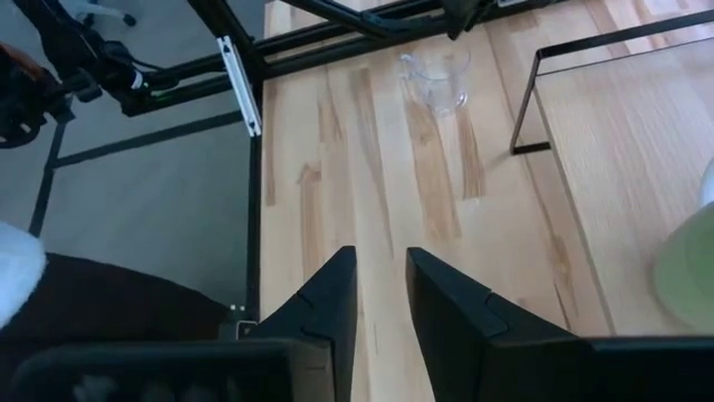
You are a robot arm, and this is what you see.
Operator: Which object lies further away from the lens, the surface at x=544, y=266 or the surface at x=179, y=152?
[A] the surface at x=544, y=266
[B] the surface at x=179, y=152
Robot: B
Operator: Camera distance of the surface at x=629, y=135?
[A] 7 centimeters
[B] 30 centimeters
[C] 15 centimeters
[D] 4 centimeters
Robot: B
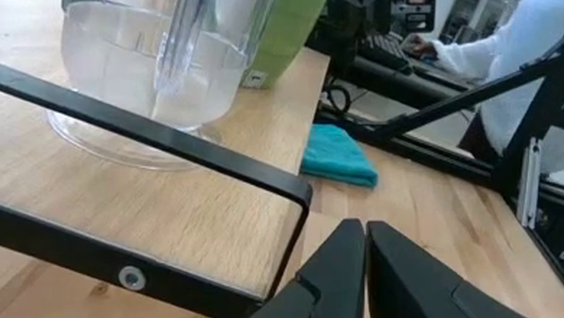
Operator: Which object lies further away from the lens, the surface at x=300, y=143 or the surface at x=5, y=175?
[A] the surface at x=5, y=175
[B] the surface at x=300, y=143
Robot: B
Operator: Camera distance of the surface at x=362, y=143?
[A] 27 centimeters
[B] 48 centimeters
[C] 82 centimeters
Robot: C
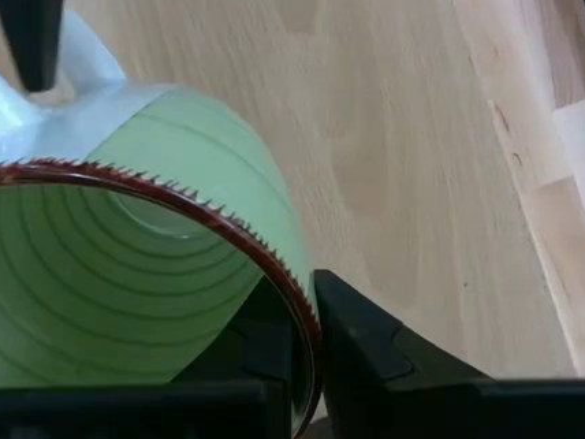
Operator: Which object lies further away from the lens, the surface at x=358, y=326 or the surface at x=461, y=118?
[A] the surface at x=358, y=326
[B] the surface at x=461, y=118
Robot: B
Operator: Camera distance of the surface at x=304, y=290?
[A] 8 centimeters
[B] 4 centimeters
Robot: A
